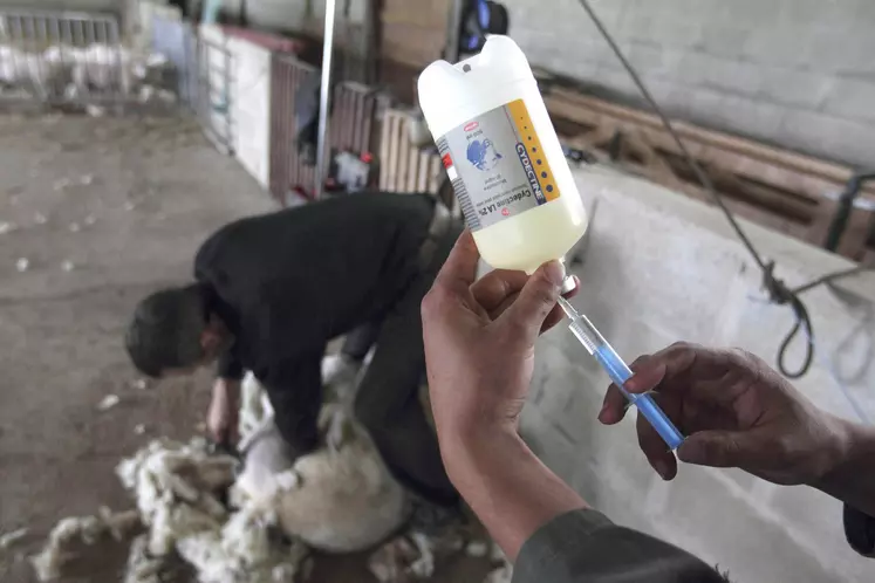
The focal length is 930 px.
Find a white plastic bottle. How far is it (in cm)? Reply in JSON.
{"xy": [503, 157], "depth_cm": 65.8}
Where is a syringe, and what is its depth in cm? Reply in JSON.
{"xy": [620, 374], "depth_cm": 68.9}
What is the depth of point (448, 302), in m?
0.658
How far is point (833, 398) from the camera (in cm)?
92.3
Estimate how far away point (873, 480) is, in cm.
72.1
